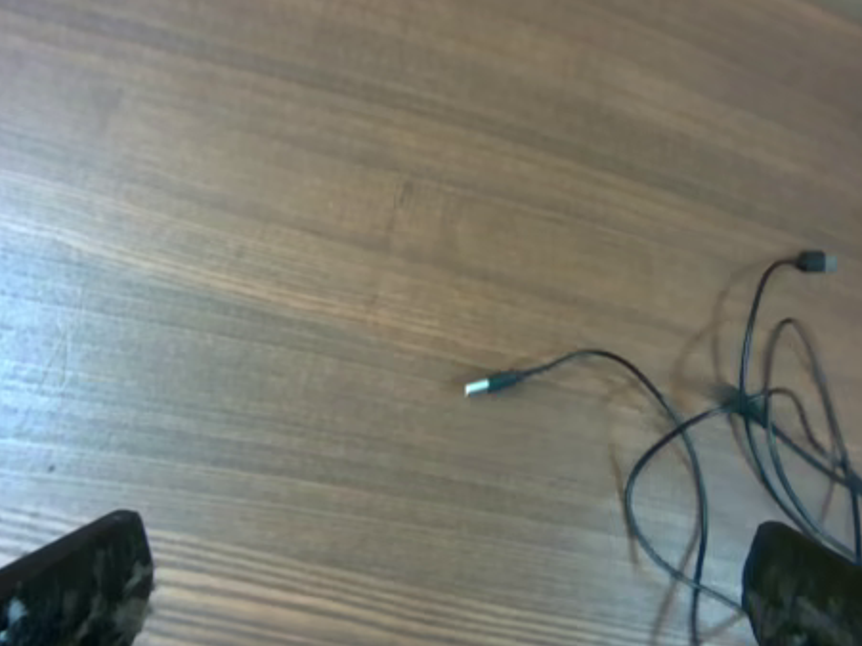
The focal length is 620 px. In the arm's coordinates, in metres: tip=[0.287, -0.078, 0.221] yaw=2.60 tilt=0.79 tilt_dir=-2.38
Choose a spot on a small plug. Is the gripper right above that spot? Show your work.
Small plug: at (818, 262)
Where the gripper would land: (331, 530)
Error right in the image ≈ 0.334 m
Error up in the image ≈ 0.186 m
Image right, in the arm's axes = (cos(yaw), sin(yaw)) = (cos(2.60), sin(2.60)) = (-0.857, 0.516)
Image up, in the arm's axes = (-sin(yaw), cos(yaw)) = (-0.516, -0.857)
Move = error right * image right + error up * image up = 0.334 * (-0.857, 0.516) + 0.186 * (-0.516, -0.857) = (-0.382, 0.013) m
Target = tip + move = (0.287, -0.078) + (-0.382, 0.013) = (-0.095, -0.065) m
Distance to move = sqrt((-0.382)^2 + 0.013^2) = 0.382 m
Lined up (within 0.02 m)? 0.382 >= 0.02, so no
